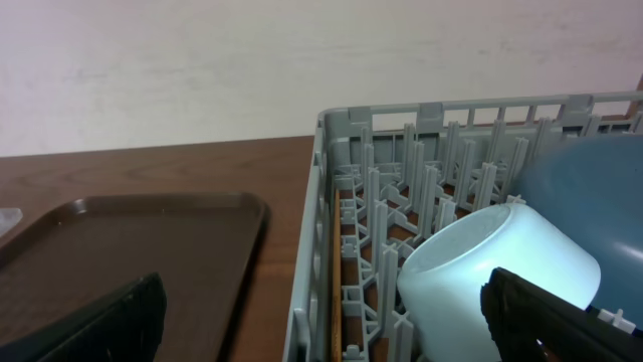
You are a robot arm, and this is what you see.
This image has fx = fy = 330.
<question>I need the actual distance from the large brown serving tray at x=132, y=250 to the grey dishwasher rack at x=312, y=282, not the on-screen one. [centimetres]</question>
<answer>26.7 centimetres</answer>
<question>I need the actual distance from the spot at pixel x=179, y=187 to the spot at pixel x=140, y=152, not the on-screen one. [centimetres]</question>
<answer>19.1 centimetres</answer>
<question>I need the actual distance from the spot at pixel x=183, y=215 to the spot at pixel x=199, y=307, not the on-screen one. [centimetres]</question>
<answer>15.9 centimetres</answer>
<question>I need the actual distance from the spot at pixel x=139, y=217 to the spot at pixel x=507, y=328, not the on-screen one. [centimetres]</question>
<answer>44.8 centimetres</answer>
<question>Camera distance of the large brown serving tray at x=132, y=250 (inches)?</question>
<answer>14.6 inches</answer>
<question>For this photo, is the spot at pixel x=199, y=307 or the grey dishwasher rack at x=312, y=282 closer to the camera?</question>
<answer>the grey dishwasher rack at x=312, y=282</answer>
